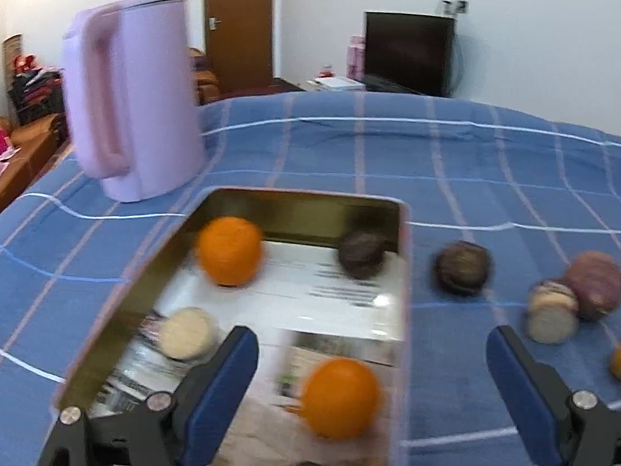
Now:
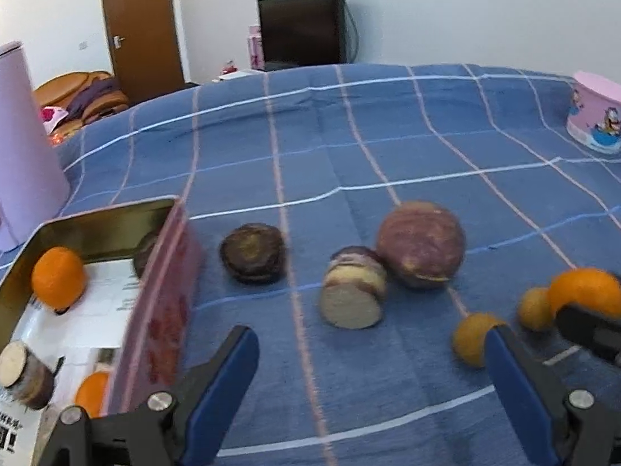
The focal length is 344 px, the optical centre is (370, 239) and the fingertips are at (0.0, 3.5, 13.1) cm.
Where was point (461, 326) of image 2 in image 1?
[616, 351]
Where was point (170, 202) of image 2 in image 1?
[392, 204]
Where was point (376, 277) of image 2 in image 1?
[575, 305]
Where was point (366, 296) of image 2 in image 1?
[571, 318]
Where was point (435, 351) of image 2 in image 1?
[599, 366]
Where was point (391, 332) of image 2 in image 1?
[571, 349]
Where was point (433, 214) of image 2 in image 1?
[611, 264]
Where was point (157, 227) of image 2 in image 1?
[359, 224]
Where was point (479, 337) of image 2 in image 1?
out of view
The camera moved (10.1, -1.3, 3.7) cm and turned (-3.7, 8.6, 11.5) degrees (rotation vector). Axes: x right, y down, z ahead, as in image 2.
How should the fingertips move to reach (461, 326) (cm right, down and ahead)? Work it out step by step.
Same point in image 1: (616, 351)
Lens distortion: too large to triangulate
Depth by eye ~ 15.4 cm
Right of the camera ~ 4.3 cm
Down from the camera ~ 4.1 cm
From the fingertips = (right, down, depth) - fingertips = (4.3, 4.1, 15.4) - (0.0, 3.5, 13.1) = (4.3, 0.6, 2.3) cm
Would closing now pinch that exact spot? no
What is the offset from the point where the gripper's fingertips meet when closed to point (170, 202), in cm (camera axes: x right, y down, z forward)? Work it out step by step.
Same point in image 1: (392, 204)
Lens distortion: too large to triangulate
Depth by eye ~ 19.2 cm
Right of the camera ~ -12.8 cm
Down from the camera ~ -2.3 cm
From the fingertips = (right, down, depth) - fingertips = (-12.8, -2.3, 19.2) - (0.0, 3.5, 13.1) = (-12.8, -5.8, 6.1) cm
Would closing now pinch that exact spot? no
